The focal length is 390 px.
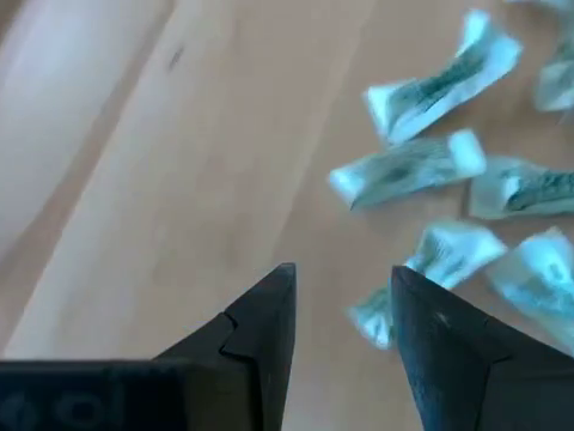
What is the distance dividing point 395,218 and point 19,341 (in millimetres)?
160

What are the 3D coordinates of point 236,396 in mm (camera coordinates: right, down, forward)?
(-7, 24, 52)

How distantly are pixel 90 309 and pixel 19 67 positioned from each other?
0.12 m

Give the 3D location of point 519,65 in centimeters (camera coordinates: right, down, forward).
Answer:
(10.2, -6.6, 16.2)

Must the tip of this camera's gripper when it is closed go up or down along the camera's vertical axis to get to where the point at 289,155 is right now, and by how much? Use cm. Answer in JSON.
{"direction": "up", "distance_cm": 4.6}

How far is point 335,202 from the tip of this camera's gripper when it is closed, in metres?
0.06

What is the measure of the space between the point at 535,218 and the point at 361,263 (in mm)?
72

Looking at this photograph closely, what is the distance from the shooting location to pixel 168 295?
159 mm

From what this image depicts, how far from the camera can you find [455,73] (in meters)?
0.15

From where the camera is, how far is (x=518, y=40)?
16.5cm

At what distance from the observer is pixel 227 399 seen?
0.160 feet

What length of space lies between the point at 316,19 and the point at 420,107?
0.07m

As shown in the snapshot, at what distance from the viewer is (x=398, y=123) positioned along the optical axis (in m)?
0.16

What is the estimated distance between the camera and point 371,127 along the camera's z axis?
164 millimetres

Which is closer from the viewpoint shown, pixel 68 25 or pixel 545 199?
pixel 545 199

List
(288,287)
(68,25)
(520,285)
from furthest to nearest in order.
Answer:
(68,25), (520,285), (288,287)

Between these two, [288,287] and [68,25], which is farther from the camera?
[68,25]

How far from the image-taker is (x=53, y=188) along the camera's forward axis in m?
0.17

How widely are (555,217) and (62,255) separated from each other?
0.665ft

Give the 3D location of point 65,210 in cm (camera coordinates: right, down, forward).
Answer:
(-9.5, -0.2, 17.2)

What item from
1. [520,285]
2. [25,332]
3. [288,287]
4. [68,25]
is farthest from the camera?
[68,25]

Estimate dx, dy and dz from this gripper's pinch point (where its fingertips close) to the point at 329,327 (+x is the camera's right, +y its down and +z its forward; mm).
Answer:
(-1, 23, 40)

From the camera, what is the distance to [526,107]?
0.517 feet

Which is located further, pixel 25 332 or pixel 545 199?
pixel 25 332

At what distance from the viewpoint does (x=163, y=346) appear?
15.5 centimetres

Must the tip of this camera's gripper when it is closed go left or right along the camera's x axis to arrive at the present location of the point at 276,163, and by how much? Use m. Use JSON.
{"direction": "left", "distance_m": 0.022}

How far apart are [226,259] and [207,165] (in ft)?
0.14
